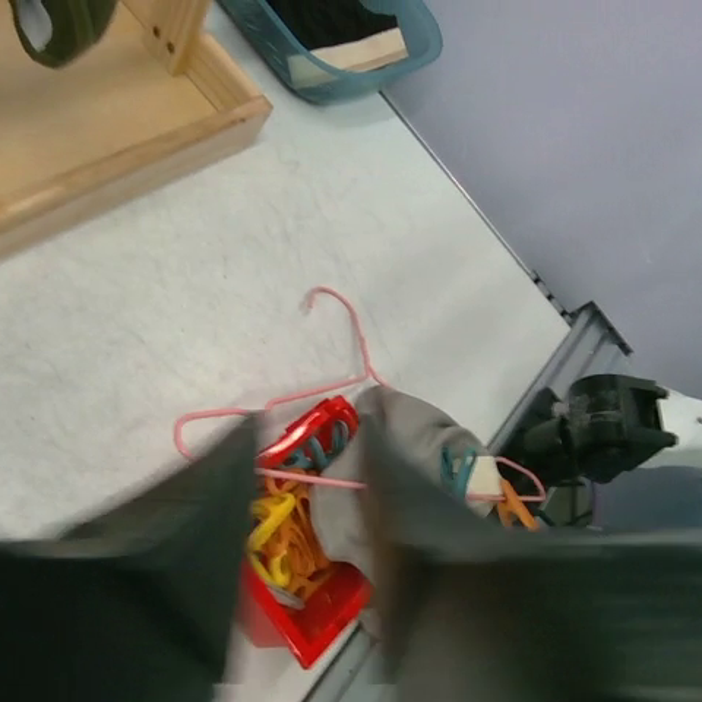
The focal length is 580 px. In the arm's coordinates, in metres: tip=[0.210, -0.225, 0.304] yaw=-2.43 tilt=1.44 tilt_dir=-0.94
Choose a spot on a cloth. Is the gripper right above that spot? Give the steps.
Cloth: pixel (420, 430)
Where the gripper would land: (94, 577)
Gap right in the picture ≈ 0.214 m
Gap up in the picture ≈ 0.124 m
Picture right, in the arm's axes = (cos(yaw), sin(yaw)) = (cos(-2.43), sin(-2.43)) = (-0.757, -0.653)
Picture up, in the arm's axes = (-sin(yaw), cos(yaw)) = (0.653, -0.757)
Move = gap right × picture right + gap up × picture up = 0.214 × (-0.757, -0.653) + 0.124 × (0.653, -0.757) = (-0.081, -0.234) m
Goal = tip + move = (0.210, -0.225) + (-0.081, -0.234) = (0.129, -0.459) m
Length of the move = √((-0.081)² + (-0.234)²) = 0.248 m
Lined up (within 0.02 m)? 0.248 ≥ 0.02, so no
